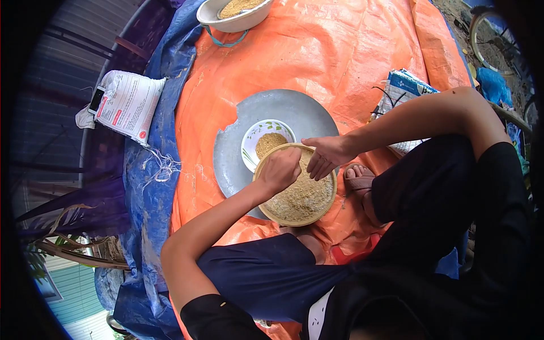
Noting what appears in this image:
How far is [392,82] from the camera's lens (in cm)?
41.3

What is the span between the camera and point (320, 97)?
2.061ft

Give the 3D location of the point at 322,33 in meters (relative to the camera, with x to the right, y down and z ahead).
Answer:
(0.199, -0.586, 0.601)

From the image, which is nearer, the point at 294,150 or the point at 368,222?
the point at 294,150

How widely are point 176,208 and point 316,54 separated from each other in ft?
3.26

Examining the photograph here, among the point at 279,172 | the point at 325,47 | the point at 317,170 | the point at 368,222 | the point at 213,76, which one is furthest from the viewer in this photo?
the point at 213,76

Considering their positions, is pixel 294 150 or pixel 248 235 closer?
pixel 294 150

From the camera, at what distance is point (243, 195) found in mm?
359

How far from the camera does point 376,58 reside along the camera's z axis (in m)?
0.57

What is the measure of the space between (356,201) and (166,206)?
857mm

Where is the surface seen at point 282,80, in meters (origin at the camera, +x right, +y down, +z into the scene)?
(0.018, -0.349, 0.672)

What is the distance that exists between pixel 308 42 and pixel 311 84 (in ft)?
0.72

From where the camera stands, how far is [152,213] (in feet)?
2.24

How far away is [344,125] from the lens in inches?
23.79

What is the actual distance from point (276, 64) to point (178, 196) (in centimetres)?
80.1

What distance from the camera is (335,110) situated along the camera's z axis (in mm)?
612

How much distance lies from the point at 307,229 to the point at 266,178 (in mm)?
349

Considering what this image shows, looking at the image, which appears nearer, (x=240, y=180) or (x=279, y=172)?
(x=279, y=172)

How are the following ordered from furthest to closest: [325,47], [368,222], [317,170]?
[325,47] > [368,222] > [317,170]

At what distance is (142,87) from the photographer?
0.67 m

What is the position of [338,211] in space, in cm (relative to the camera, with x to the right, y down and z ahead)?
(22.2, 17.5, 60.4)

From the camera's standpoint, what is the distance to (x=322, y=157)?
424 mm

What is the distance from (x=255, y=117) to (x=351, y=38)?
59.1 cm
